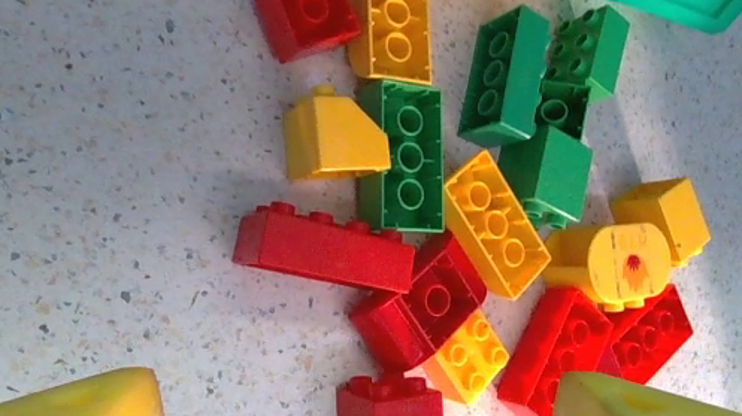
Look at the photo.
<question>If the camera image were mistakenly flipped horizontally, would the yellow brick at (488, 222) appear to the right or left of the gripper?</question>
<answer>Left</answer>
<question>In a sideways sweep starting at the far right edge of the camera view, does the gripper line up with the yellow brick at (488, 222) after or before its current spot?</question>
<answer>Before</answer>
